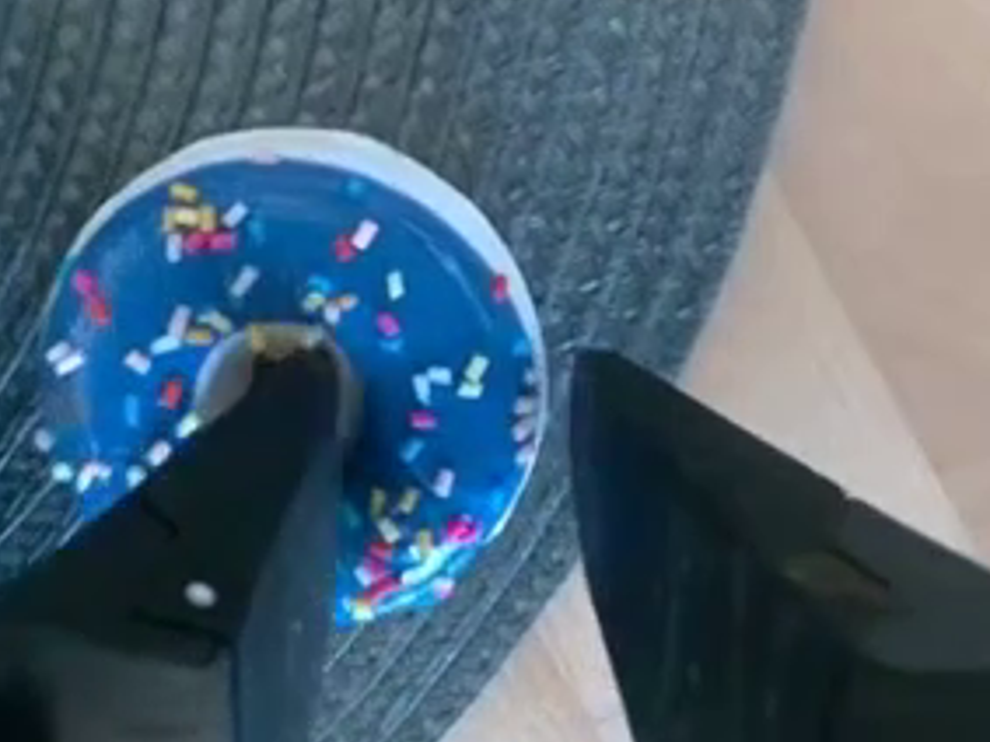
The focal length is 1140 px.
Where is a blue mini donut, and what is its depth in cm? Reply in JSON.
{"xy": [281, 229], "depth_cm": 9.7}
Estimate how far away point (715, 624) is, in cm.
7.5
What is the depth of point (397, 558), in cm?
10.1
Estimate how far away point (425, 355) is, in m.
0.10
